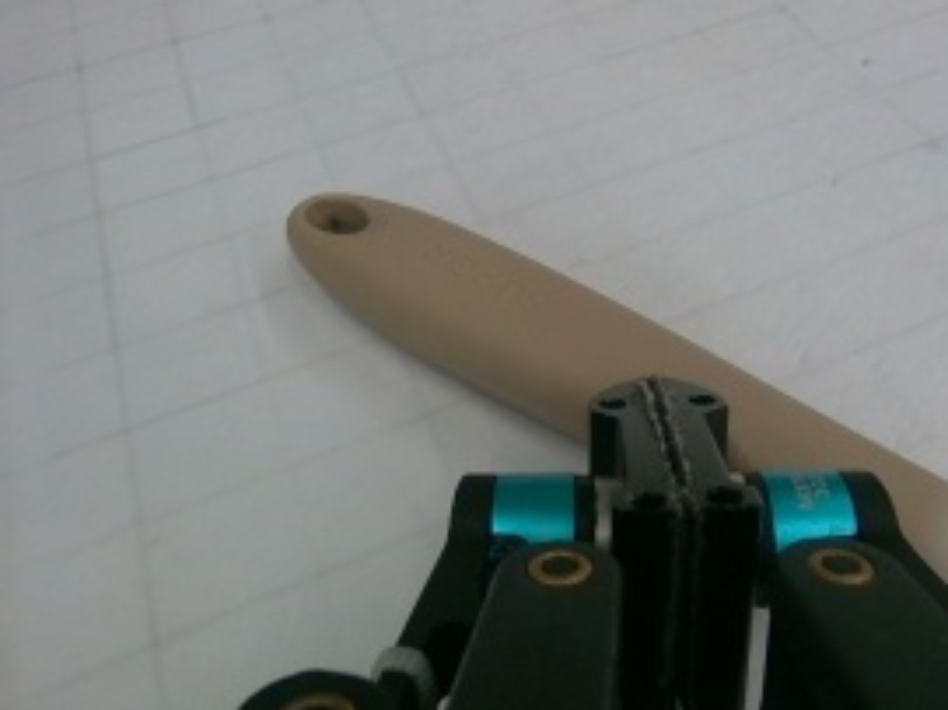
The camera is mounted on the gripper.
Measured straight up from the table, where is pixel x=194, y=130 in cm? approximately 0 cm
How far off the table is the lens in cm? approximately 11 cm
